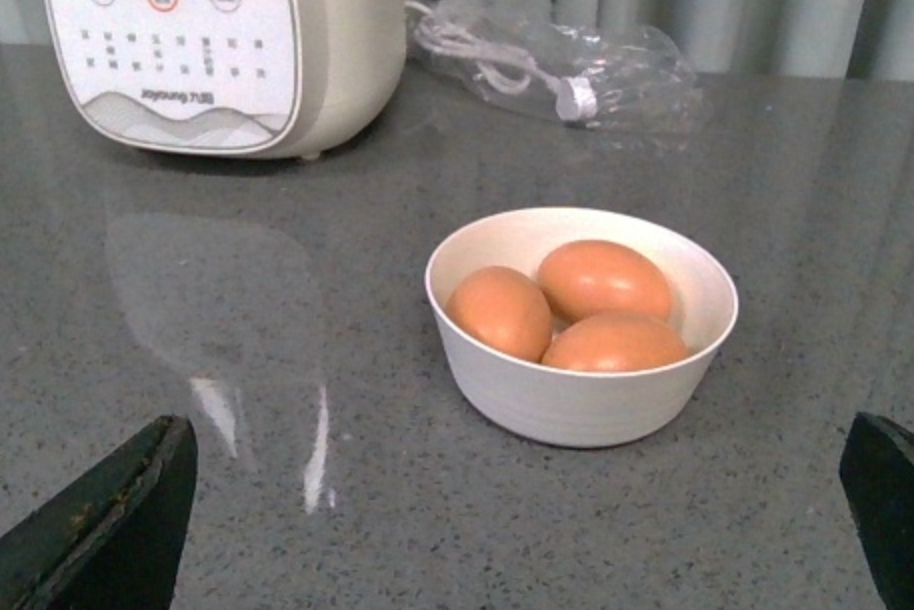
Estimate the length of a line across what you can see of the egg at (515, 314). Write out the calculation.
Actual span ≈ 4.0 cm
Opposite edges: (459, 286), (550, 332)
Span in pixels = √((550 - 459)² + (332 - 286)²) = 102 px
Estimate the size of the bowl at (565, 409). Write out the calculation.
Actual span ≈ 10.7 cm
Opposite edges: (439, 327), (733, 327)
Span in pixels = 733 - 439 = 294 px
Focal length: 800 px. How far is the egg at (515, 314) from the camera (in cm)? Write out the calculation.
Depth = focal length · actual span / span in pixels = 800 · 4.0 / 102 = 31.4 cm
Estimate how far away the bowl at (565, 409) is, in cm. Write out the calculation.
Depth = focal length · actual span / span in pixels = 800 · 10.7 / 294 = 29.1 cm
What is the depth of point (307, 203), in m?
0.47
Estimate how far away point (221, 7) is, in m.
0.43
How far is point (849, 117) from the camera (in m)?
0.61
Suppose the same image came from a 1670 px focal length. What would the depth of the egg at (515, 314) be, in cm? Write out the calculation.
Depth = focal length · actual span / span in pixels = 1670 · 4.0 / 102 = 65.5 cm
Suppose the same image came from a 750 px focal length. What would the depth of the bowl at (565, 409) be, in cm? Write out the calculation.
Depth = focal length · actual span / span in pixels = 750 · 10.7 / 294 = 27.3 cm
